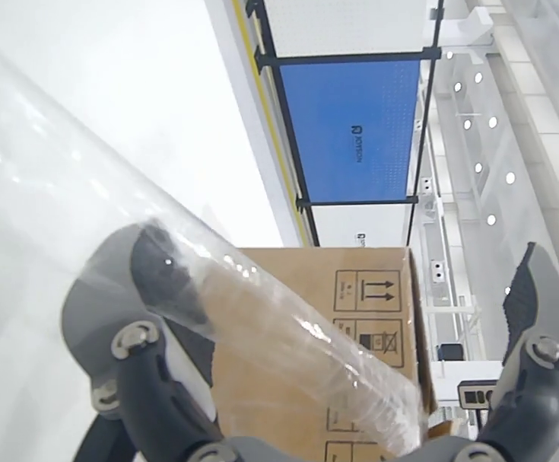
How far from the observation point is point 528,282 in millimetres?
93

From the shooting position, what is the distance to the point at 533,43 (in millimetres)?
5564

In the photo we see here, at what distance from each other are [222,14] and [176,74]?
1834 mm

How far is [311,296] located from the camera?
266 mm

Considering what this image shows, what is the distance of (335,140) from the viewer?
8.933 feet

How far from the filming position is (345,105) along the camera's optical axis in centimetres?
246.5

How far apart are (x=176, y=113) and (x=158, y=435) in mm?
230

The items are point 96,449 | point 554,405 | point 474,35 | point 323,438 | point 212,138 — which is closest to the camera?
point 554,405

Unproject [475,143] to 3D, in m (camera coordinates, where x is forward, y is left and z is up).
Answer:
(6.747, -3.917, 1.774)

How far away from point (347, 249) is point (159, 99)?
0.544 ft

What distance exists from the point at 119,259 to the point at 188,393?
0.04m

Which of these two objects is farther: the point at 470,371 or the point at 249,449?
the point at 470,371

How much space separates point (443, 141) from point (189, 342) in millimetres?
7812

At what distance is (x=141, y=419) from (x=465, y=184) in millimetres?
7575

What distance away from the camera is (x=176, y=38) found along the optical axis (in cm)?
26.0

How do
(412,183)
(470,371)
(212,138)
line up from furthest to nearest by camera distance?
(470,371), (412,183), (212,138)

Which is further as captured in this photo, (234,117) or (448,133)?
(448,133)

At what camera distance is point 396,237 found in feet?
11.53

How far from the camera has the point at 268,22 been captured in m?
2.13

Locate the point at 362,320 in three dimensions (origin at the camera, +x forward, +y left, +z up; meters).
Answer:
(0.247, -0.057, -0.062)

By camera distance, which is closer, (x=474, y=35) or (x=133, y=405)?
(x=133, y=405)

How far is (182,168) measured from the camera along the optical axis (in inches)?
10.70

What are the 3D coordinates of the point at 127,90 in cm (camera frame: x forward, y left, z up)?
(21.3, 8.3, 7.7)
